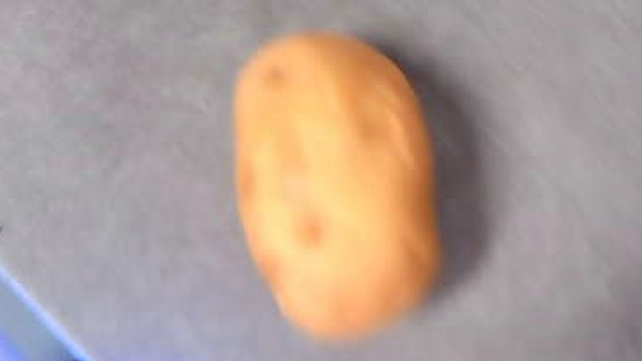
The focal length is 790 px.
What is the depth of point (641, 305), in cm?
25.8
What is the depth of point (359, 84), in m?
0.228
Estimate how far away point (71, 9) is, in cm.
29.1
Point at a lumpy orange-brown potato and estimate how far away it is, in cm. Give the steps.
Position in the image: (335, 179)
Edge pixels: (323, 33), (347, 336)
Apparent size = sqrt((347 - 323)^2 + (336 - 33)^2) = 304 px
Real size: about 9.1 cm
Depth = focal length * real size / apparent size = 790 * 9.1 / 304 = 23.6 cm
